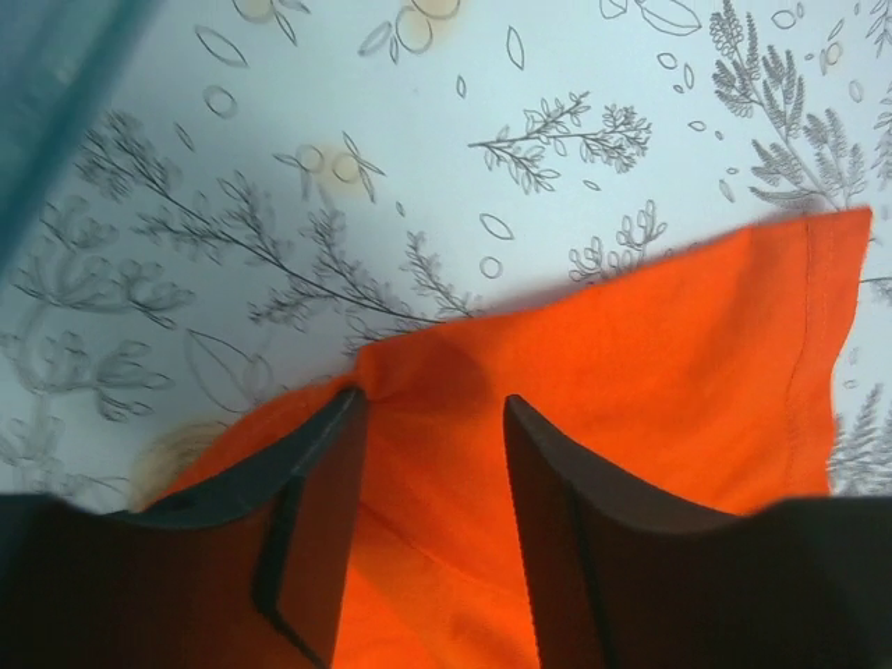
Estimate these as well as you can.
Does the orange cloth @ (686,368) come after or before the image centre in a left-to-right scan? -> After
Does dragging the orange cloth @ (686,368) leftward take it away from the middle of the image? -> No
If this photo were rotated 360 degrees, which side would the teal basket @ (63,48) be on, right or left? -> Left
